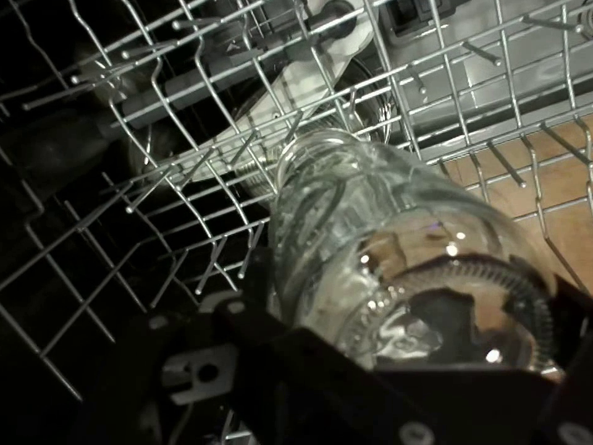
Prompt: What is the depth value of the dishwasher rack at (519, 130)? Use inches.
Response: It's roughly 14.2 inches from the lens.

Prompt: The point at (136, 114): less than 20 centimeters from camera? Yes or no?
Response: No.

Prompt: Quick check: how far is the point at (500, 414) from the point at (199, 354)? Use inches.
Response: It's about 2.7 inches.

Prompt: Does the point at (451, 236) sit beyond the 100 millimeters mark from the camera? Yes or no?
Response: Yes.

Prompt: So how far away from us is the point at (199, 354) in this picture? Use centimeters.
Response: It's about 11.2 centimeters away.

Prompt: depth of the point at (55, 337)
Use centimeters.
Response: I'd estimate 34.3 centimeters.

